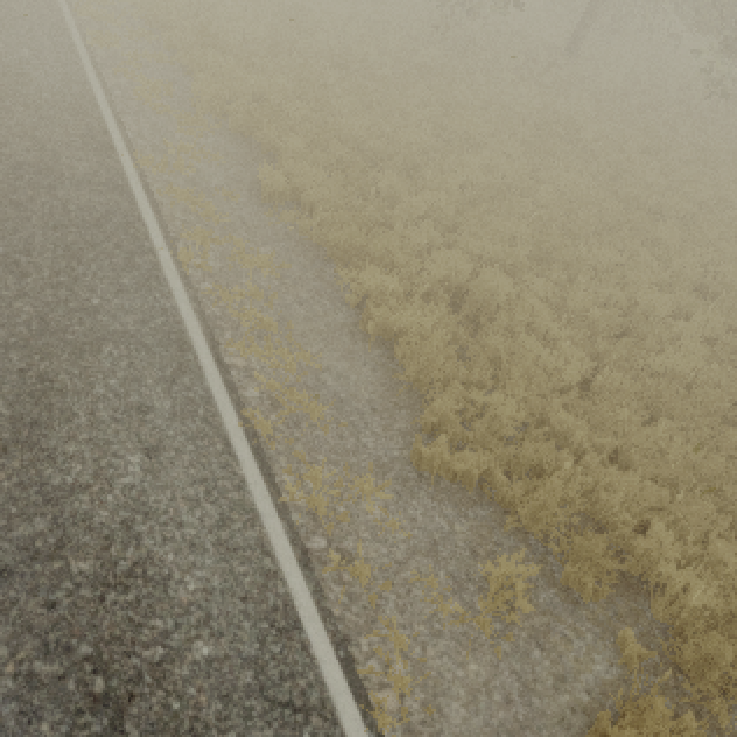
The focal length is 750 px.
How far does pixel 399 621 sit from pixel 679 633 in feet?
8.99

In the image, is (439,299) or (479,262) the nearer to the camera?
(439,299)

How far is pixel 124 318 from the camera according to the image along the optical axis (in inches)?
324

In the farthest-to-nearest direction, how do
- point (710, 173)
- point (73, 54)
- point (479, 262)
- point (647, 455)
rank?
point (710, 173) → point (73, 54) → point (479, 262) → point (647, 455)

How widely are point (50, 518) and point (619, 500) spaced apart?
5659mm

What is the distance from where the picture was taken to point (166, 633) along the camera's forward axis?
5644 mm

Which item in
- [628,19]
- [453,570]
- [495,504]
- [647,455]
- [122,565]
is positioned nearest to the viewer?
[122,565]

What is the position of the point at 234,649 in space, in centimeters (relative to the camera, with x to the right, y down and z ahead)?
(-103, 210, 572)

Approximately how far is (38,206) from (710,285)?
36.2ft

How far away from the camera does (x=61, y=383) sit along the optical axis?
719 cm

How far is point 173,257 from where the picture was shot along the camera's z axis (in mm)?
9497

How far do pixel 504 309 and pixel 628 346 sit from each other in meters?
1.74

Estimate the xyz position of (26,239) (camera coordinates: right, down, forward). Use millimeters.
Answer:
(-4147, -1583, 8761)

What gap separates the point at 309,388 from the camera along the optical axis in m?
8.50

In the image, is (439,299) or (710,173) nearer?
(439,299)

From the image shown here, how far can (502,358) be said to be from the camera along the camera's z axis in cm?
943

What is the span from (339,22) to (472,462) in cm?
1619

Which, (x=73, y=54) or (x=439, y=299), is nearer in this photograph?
(x=439, y=299)

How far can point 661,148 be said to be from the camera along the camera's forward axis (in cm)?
1811

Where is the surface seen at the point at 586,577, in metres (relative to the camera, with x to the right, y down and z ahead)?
(2.03, 1.93, 7.25)

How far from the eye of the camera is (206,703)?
535 centimetres

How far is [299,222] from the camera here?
1086 centimetres

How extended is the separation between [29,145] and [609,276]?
8919mm
